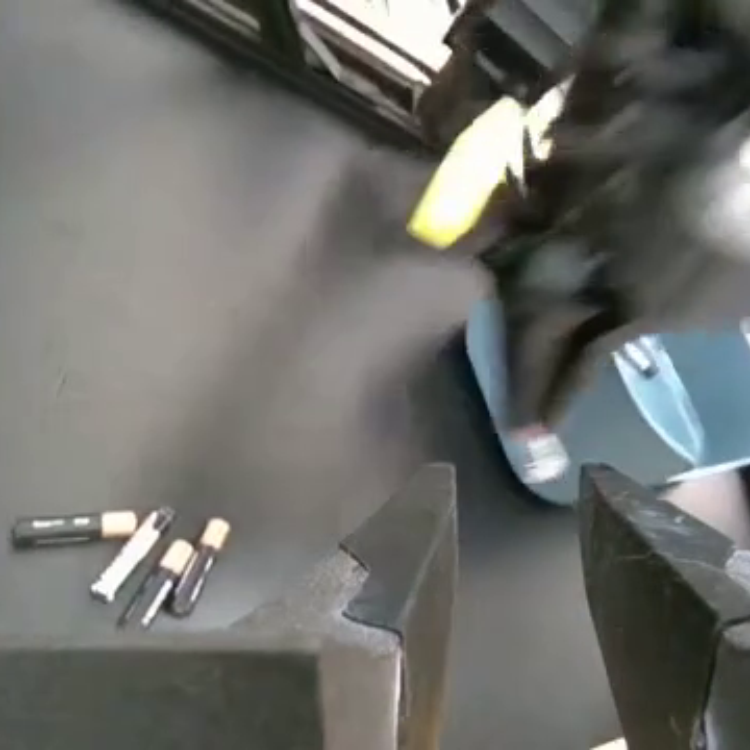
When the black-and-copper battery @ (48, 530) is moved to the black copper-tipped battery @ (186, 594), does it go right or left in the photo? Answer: right
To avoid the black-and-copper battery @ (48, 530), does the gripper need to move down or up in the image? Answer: up
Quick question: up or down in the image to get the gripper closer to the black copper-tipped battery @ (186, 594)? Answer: down
